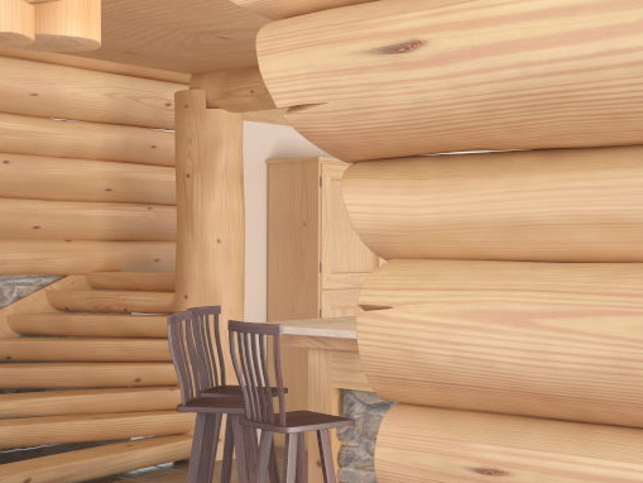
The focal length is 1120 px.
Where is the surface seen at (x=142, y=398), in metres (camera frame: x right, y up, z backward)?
(-1.37, -1.20, -8.54)

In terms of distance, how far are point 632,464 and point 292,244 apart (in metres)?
6.49

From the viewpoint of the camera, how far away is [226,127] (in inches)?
348

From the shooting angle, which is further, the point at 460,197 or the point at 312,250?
the point at 312,250

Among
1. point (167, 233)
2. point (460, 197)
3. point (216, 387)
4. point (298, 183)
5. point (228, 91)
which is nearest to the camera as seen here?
point (460, 197)

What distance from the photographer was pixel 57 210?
30.6 ft

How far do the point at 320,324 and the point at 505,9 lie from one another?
10.1 feet

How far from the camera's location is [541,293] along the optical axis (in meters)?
3.08

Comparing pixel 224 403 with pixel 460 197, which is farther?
pixel 224 403

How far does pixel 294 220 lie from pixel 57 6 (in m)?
4.34

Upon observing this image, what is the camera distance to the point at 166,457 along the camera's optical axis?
8362 mm

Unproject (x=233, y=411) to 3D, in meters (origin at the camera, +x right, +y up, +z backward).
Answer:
(-0.45, -0.85, -5.63)

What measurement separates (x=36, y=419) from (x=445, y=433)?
536 centimetres

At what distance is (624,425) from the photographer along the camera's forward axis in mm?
3067

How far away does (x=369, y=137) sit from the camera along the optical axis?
3.50 meters

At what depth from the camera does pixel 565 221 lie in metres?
3.13

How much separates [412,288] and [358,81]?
25.9 inches

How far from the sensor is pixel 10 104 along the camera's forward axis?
8949 mm

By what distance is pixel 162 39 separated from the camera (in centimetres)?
742

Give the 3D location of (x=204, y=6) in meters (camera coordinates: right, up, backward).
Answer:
(-0.67, 1.34, -6.40)

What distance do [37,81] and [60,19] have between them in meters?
4.10

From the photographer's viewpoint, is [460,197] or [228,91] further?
[228,91]

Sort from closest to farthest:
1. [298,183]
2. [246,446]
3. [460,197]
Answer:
[460,197] → [246,446] → [298,183]
